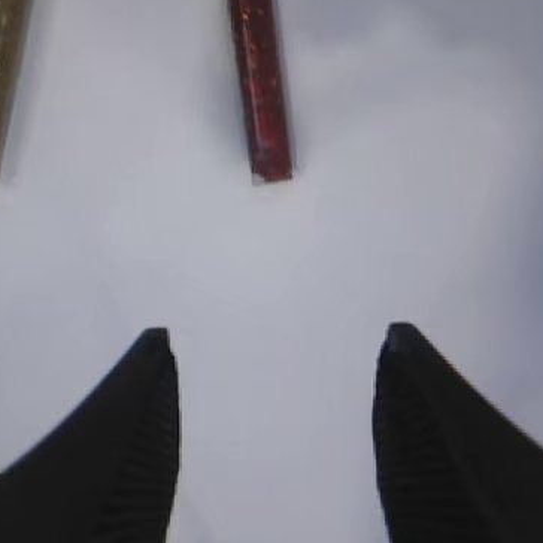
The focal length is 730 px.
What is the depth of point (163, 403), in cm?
10.2
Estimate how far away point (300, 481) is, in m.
0.285
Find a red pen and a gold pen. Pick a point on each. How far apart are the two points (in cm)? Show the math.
Red pen: at (251, 29), depth ≈ 22.9 cm
Gold pen: at (2, 29), depth ≈ 23.8 cm
Difference in the image plane ≈ 8.1 cm
Depth difference = 23.8 − 22.9 = 0.9 cm
Total distance = √(difference in the image plane² + depth difference²) = √(8.1² + 0.9²) = 8.1 cm
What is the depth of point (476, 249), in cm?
25.4
